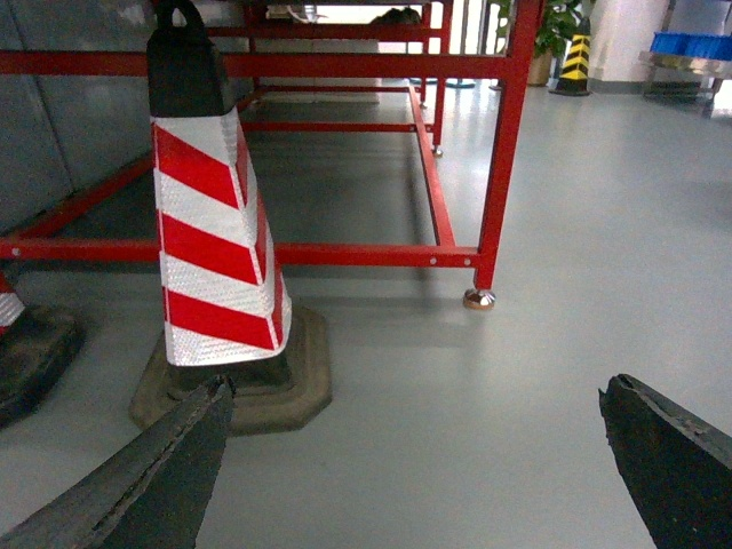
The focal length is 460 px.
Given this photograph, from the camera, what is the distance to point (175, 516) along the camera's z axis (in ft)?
0.261

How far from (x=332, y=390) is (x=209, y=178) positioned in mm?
451

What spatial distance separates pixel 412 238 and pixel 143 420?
95.8cm

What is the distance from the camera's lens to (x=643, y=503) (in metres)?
0.086

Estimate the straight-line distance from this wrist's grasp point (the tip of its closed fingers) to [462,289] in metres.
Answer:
1.141

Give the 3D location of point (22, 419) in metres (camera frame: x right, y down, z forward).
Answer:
(-0.636, 0.245, 0.826)

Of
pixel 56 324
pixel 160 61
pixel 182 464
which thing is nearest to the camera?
pixel 182 464

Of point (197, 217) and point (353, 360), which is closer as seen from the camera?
point (197, 217)

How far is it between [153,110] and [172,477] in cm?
67.6

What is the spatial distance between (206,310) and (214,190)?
0.204 m

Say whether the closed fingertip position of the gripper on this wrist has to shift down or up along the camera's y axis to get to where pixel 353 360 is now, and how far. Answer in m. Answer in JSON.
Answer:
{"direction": "down", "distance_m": 0.140}

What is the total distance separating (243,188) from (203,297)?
194mm

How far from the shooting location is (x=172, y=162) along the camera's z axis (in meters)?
0.668

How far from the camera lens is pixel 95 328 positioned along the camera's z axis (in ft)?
3.479

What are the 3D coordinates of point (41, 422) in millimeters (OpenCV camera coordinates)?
(-596, 249, 820)

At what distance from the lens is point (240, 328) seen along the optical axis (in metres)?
0.789

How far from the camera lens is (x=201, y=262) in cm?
73.3

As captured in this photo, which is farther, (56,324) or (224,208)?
(56,324)

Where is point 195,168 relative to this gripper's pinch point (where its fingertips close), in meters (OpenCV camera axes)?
(-0.273, -0.195, 0.575)

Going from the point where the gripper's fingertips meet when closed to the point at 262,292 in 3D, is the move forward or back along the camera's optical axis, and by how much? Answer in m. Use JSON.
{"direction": "forward", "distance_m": 0.673}

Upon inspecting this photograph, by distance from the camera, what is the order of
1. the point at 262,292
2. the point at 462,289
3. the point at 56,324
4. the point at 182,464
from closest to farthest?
1. the point at 182,464
2. the point at 262,292
3. the point at 56,324
4. the point at 462,289

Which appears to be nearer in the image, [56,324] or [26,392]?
[26,392]

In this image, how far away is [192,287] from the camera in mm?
748

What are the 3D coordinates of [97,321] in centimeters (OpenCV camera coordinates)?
(-65.4, 8.9, 108.3)

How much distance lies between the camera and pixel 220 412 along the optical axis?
9.6cm

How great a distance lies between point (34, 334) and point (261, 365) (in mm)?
505

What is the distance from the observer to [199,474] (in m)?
0.087
